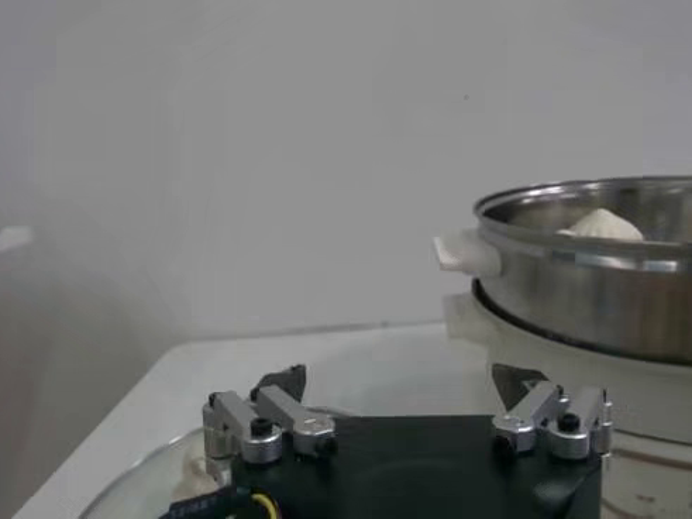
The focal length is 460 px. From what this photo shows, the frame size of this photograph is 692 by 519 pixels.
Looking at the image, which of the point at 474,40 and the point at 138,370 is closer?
the point at 474,40

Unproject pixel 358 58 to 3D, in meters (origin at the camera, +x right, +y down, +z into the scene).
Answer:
(0.018, -0.265, 0.614)

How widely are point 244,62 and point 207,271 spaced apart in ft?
0.980

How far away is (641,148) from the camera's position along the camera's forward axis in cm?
62.4

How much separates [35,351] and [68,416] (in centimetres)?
12.0

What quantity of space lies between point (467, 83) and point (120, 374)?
0.684m

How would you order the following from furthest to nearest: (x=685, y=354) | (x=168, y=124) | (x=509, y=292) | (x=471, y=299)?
1. (x=168, y=124)
2. (x=471, y=299)
3. (x=509, y=292)
4. (x=685, y=354)

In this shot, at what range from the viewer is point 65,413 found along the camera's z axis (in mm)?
781

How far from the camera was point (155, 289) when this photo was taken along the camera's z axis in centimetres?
71.8

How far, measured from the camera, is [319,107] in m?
0.635

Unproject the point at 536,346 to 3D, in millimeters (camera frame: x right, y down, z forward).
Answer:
(132, 60, 311)

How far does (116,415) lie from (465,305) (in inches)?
16.81

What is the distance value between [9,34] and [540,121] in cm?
71.4

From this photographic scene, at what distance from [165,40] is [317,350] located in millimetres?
460

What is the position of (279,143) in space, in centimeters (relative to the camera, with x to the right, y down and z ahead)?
(-9.1, -16.1, 65.1)

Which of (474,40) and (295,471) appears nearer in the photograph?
(295,471)

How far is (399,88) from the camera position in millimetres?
621

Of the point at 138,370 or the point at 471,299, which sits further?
the point at 138,370

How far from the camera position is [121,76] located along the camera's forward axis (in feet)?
2.096

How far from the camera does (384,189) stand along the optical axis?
0.660 metres

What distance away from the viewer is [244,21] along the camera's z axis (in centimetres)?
60.9

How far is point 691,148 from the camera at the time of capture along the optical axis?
0.620 meters

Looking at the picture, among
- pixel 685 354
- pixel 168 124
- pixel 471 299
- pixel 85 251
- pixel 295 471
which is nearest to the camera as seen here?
pixel 295 471
